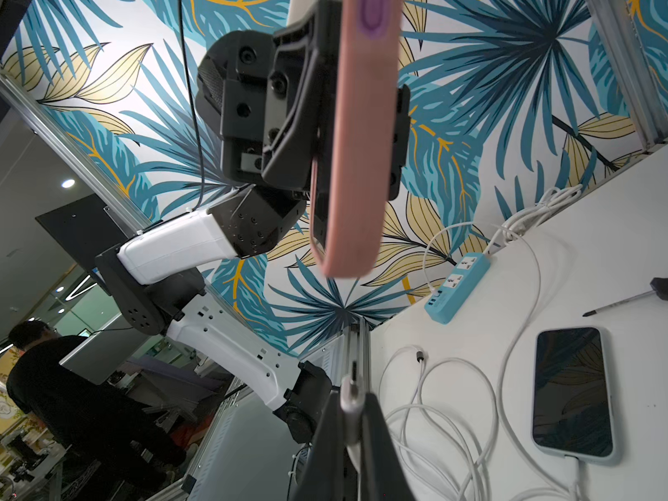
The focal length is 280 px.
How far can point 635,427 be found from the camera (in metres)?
0.258

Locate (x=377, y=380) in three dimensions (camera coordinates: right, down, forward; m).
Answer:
(0.087, 0.240, 0.557)

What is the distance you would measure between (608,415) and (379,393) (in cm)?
33.5

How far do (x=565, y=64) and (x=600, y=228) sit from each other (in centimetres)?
31.4

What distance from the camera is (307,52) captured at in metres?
0.115

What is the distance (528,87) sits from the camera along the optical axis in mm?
539

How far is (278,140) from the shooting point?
140mm

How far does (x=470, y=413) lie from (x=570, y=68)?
0.625m

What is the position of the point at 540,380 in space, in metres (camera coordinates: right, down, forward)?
(0.258, 0.151, 0.338)

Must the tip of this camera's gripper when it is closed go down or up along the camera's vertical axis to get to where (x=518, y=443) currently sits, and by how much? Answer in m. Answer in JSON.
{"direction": "down", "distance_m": 0.158}

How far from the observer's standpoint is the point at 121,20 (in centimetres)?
56.6

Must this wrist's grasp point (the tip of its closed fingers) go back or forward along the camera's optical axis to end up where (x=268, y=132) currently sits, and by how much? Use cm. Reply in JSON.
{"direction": "forward", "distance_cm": 6.3}

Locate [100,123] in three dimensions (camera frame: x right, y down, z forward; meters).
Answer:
(-0.512, -0.261, 0.647)

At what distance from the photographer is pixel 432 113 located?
22.53 inches

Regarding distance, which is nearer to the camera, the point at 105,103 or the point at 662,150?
the point at 662,150

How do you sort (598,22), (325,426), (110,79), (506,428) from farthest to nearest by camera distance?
(110,79)
(598,22)
(506,428)
(325,426)

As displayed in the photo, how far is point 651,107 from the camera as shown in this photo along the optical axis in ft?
1.649

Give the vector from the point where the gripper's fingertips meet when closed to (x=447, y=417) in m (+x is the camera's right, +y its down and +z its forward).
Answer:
(0.149, 0.163, 0.282)

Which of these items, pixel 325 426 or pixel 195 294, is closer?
pixel 325 426

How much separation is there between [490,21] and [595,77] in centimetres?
23.7

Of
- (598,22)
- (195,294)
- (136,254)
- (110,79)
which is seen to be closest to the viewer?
(136,254)

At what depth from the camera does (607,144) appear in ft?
1.834

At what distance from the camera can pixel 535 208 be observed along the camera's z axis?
1.891 feet

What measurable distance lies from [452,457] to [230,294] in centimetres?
63.0

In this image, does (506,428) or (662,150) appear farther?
(662,150)

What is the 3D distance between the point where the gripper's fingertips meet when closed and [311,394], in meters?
0.390

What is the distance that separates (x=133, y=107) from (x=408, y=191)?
622 mm
